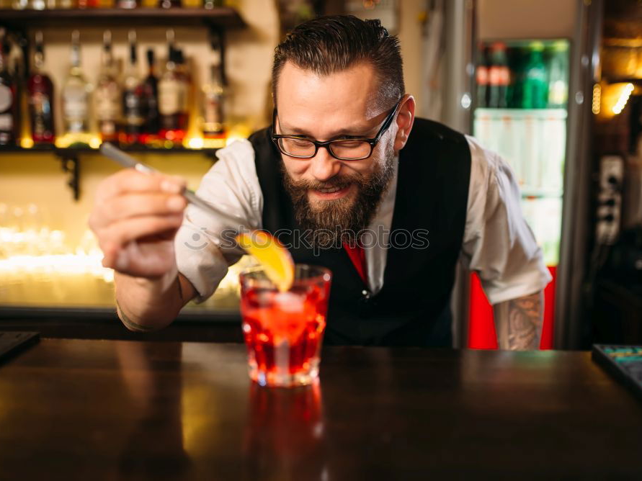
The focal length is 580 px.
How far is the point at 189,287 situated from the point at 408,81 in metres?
2.46

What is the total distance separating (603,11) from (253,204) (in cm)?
196

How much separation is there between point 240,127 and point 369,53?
1.55m

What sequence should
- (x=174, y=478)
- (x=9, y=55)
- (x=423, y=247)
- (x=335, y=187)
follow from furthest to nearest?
(x=9, y=55) → (x=423, y=247) → (x=335, y=187) → (x=174, y=478)

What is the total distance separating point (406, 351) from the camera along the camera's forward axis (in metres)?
0.92

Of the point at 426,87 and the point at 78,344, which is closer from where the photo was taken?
the point at 78,344

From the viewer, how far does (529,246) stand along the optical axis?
55.8 inches

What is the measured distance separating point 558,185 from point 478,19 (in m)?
0.80

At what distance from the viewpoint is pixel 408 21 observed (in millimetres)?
3230

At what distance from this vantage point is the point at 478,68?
8.30 ft

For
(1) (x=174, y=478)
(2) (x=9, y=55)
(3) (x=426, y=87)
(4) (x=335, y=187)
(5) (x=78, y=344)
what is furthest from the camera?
(3) (x=426, y=87)

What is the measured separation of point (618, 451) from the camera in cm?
59

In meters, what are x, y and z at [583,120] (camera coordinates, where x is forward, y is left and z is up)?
(2.50, -1.12, 0.51)

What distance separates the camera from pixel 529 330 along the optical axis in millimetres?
1356

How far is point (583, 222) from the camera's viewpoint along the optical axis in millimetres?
2561

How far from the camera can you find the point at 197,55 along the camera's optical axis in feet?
8.39

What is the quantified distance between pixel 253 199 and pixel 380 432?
2.61ft

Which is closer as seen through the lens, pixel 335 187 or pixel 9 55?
pixel 335 187

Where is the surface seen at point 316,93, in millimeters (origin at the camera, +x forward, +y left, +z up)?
(1047, 8, 263)

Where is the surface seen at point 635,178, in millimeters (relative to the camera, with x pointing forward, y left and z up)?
(2654, -1412, 280)

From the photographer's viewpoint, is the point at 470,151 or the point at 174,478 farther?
the point at 470,151

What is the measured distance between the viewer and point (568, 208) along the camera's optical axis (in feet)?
8.38

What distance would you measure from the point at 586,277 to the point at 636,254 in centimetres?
25
